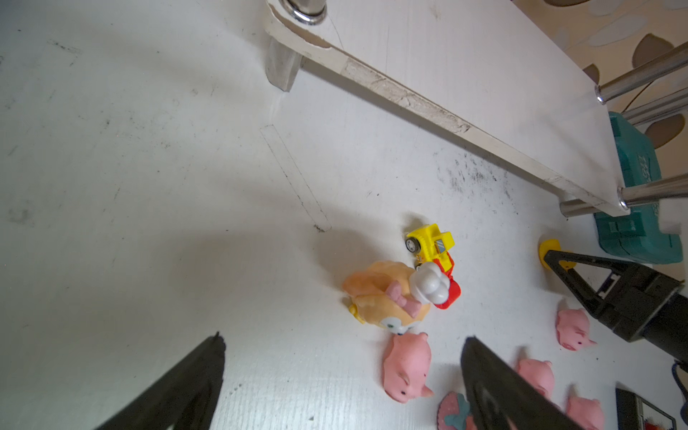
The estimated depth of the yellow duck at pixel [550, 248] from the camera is 32.8 cm.
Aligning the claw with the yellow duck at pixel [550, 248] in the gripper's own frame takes 28.4 cm right and 9.9 cm down.
